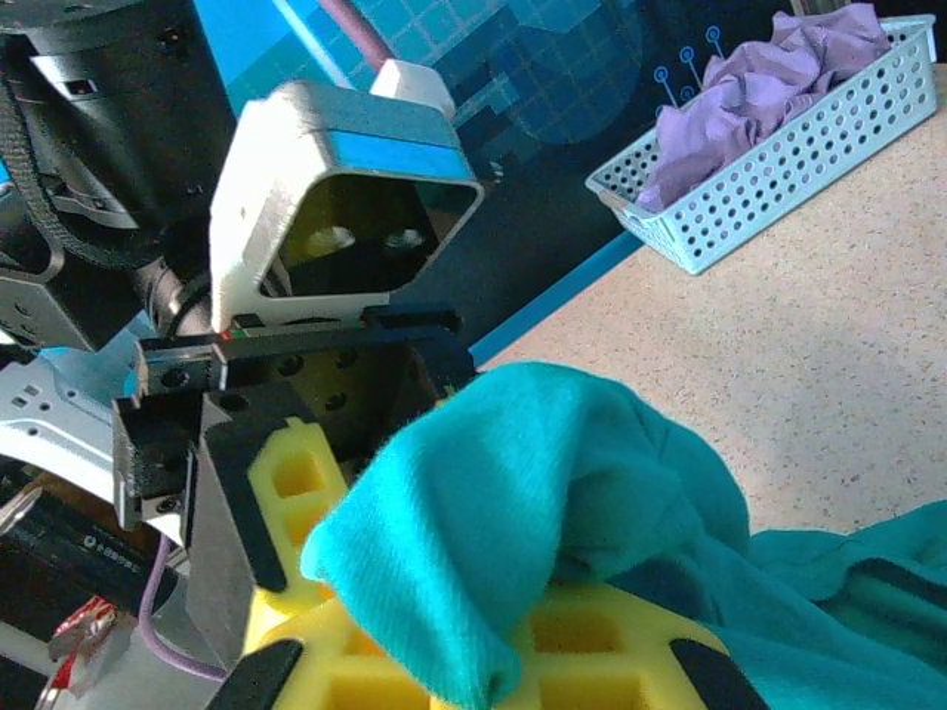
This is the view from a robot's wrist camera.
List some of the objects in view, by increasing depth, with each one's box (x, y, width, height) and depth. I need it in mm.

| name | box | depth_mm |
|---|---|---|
| light blue plastic basket | [586, 15, 351, 260] | 520 |
| purple cloth | [636, 3, 255, 210] | 587 |

